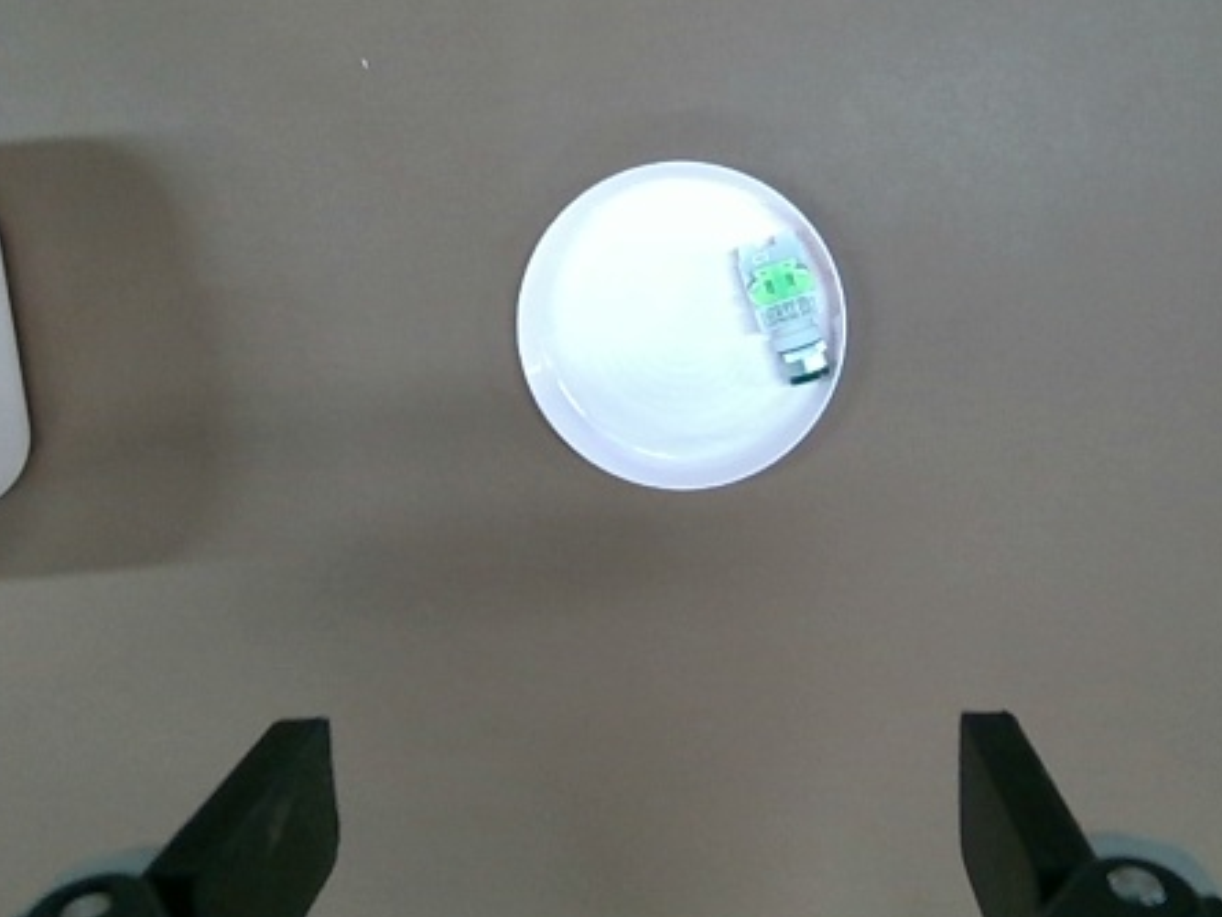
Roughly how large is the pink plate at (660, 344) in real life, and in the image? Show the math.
Real size ≈ 18.5 cm
Edges: (517, 326), (847, 326)
Apparent size = 847 − 517 = 330 px
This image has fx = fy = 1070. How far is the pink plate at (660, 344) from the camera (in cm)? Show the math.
Depth = focal length × real size / apparent size = 1070 × 18.5 / 330 = 60.0 cm
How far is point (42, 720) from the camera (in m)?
0.653
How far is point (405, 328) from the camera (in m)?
0.618
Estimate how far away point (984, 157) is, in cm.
59.6
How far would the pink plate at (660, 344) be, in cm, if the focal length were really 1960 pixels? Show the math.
Depth = focal length × real size / apparent size = 1960 × 18.5 / 330 = 109.9 cm
